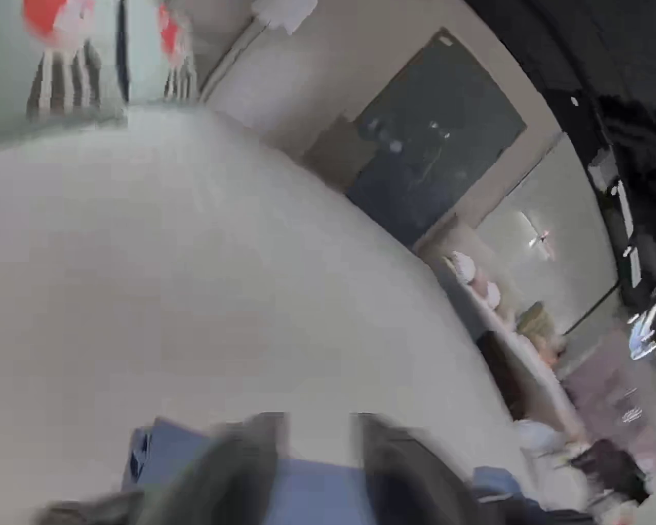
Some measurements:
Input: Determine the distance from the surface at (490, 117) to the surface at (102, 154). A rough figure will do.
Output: 11 feet
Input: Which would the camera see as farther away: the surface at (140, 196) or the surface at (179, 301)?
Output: the surface at (140, 196)
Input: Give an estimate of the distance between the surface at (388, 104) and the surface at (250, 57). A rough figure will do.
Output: 5 feet
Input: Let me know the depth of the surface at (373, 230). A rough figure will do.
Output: 4 feet
